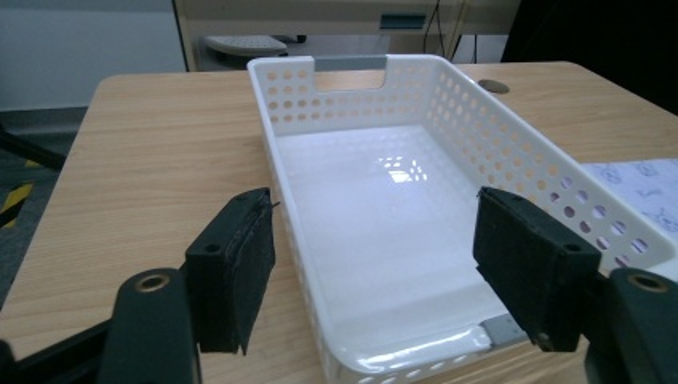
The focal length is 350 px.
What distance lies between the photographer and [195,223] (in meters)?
0.277

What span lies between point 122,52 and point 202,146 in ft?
3.671

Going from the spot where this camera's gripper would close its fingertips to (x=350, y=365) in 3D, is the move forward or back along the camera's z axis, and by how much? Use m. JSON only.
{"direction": "forward", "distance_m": 0.019}

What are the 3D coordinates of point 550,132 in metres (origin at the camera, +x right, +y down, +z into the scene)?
(0.274, -0.078, 0.447)

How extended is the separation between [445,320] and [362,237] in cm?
8.7

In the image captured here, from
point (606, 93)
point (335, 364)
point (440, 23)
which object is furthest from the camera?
point (440, 23)

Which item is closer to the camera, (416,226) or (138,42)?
(416,226)

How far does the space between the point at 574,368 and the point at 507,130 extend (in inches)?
7.21

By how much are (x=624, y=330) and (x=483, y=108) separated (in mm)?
297

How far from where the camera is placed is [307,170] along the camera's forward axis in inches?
13.31

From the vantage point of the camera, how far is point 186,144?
353 mm

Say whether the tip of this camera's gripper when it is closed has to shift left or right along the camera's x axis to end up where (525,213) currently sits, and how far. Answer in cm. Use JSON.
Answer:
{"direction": "right", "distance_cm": 3.6}

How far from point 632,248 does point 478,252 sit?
0.181 m

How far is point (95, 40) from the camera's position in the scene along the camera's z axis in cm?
113.1

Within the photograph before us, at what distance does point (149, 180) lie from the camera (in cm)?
31.0

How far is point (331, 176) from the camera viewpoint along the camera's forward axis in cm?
33.4

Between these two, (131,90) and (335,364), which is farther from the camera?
(131,90)

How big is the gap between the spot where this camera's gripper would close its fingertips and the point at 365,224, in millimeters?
180

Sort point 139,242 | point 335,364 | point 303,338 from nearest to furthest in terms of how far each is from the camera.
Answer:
point 335,364
point 303,338
point 139,242

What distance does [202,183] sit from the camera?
0.312 metres

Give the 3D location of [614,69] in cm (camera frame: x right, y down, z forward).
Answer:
(86.4, -38.5, 107.9)

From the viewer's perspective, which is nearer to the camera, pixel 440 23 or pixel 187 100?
pixel 187 100

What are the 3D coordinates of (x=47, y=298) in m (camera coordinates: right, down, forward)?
(-0.188, 0.068, 0.221)

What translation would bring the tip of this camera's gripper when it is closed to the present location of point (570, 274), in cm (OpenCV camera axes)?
(3.6, 0.9, -4.5)

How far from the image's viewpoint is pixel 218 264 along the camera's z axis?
0.067 meters

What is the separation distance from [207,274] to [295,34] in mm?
1488

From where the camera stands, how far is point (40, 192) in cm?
101.0
